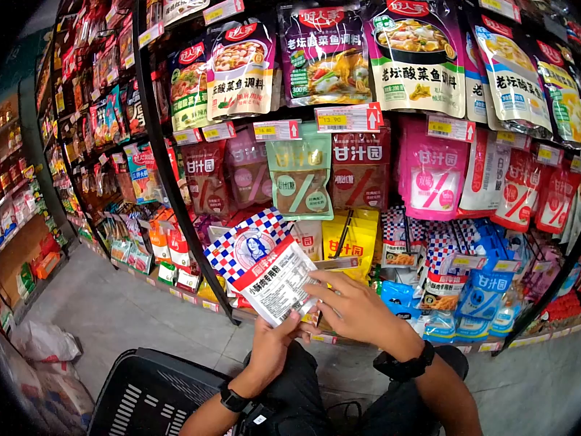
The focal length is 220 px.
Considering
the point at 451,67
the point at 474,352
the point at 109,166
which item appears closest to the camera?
the point at 451,67

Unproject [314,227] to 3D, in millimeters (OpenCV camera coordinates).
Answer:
(75, 31, 698)

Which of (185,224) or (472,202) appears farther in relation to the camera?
(185,224)

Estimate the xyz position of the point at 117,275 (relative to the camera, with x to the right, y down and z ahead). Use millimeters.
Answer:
(-1230, 401, 1188)

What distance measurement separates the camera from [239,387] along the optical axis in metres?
0.273

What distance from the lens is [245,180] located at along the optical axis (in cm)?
62.2

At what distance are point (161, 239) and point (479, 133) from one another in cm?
113.4

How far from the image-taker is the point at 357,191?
539 millimetres

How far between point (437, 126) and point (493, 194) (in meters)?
0.252

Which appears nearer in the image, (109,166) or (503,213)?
(503,213)

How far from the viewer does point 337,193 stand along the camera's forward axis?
1.828 ft

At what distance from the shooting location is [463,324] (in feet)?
1.733

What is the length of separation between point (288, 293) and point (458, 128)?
40.9 cm

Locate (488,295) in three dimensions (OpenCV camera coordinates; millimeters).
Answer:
(571, 229, 427)

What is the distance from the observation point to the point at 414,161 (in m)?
0.417

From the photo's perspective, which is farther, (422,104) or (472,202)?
(472,202)

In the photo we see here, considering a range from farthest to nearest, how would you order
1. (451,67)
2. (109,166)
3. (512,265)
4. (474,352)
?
(109,166) > (474,352) > (512,265) > (451,67)

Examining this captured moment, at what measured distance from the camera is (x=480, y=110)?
0.257 m

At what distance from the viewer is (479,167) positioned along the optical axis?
349 mm

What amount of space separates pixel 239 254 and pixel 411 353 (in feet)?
0.985

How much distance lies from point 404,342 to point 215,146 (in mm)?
591

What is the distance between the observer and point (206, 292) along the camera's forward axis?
0.913 meters

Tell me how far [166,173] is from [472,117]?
28.51 inches
